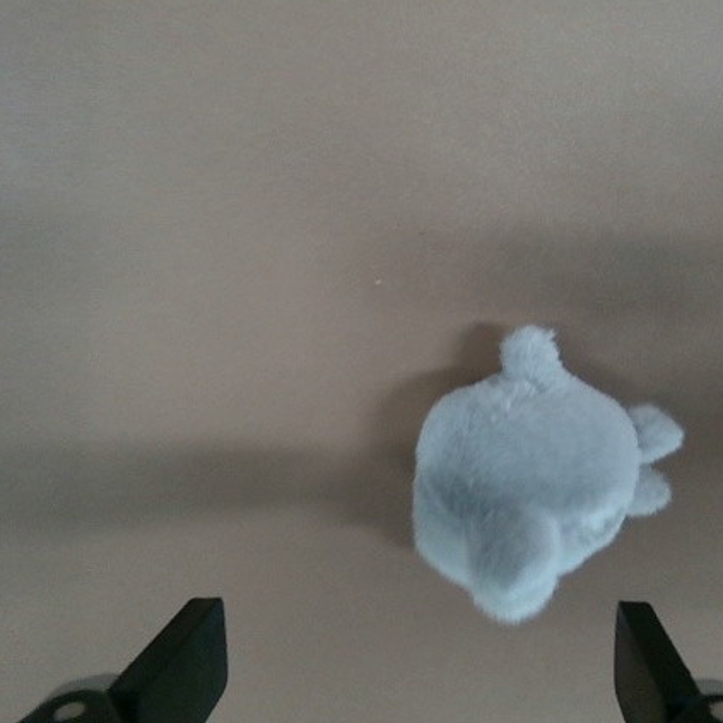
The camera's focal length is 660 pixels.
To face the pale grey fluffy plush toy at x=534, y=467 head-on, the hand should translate 1.3 in right and 1.2 in up.
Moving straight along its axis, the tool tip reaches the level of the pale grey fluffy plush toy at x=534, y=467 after 2.3 in.
